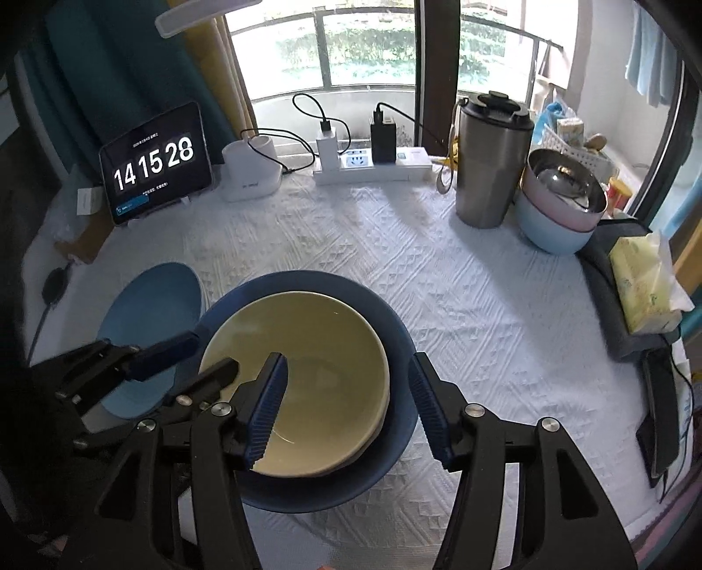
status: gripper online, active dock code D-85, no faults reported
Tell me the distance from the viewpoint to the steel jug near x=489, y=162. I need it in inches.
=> 9.6 in or so.
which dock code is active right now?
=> D-85
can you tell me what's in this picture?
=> black gripper jaws reach over a cream bowl sitting on a blue plate, with a digital clock display, a power strip, a steel tumbler and stacked bowls further back near a window.
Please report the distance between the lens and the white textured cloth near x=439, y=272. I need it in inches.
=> Approximately 11.4 in.
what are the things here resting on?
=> a table with a white textured cloth
